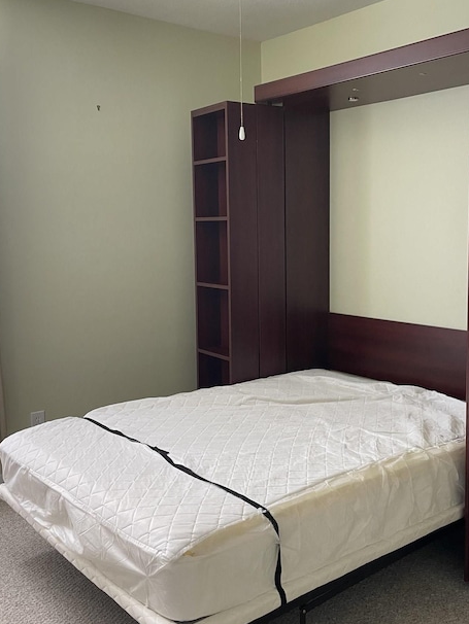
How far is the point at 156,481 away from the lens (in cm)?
234

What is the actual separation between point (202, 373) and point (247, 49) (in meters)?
2.15

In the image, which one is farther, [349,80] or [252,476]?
[349,80]

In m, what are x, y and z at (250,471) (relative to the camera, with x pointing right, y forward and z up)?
(0.06, 2.44, -0.57)

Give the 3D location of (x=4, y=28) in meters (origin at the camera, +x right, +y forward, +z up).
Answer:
(-1.18, 3.50, 1.47)

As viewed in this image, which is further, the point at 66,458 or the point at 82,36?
the point at 82,36

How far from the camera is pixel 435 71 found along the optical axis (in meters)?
3.11

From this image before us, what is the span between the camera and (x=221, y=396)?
3415 mm

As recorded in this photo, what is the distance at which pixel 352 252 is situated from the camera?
4066 mm

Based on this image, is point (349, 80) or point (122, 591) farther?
point (349, 80)

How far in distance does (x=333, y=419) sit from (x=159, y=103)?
87.6 inches

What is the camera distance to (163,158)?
13.5 ft

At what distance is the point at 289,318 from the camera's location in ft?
13.5

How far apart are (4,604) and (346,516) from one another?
138cm

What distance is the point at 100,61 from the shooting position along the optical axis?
151 inches

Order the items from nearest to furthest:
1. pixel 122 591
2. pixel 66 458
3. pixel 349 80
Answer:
1. pixel 122 591
2. pixel 66 458
3. pixel 349 80

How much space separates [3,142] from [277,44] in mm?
1889

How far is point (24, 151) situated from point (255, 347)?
5.51ft

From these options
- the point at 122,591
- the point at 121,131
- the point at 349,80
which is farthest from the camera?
the point at 121,131

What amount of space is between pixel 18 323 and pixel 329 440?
6.10 feet

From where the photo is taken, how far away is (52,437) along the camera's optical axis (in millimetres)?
2847

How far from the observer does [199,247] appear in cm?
416

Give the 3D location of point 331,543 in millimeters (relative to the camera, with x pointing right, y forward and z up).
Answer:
(324, 2246, -771)
